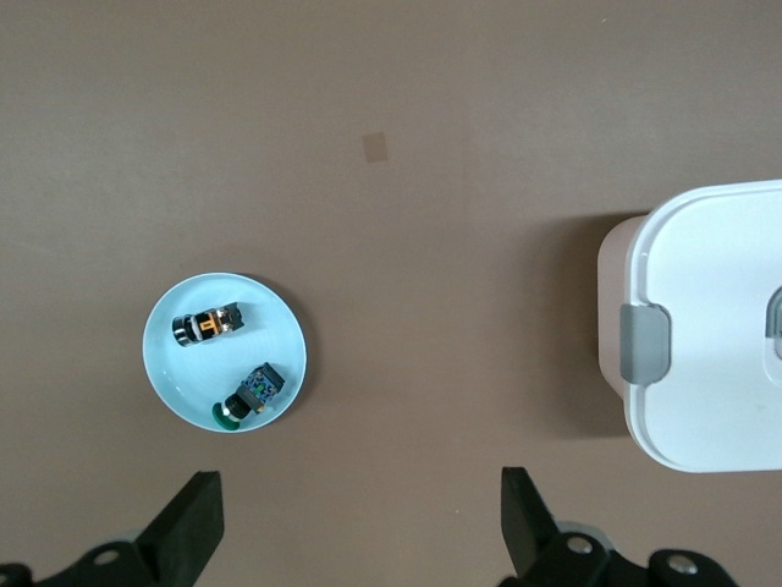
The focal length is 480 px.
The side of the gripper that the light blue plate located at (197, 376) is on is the left.
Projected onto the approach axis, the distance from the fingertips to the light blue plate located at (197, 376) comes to 37.7 centimeters.
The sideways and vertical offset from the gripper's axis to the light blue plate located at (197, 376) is 21.9 centimeters to the left and 6.0 centimeters down.
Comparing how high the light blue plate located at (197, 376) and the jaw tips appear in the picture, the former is higher.
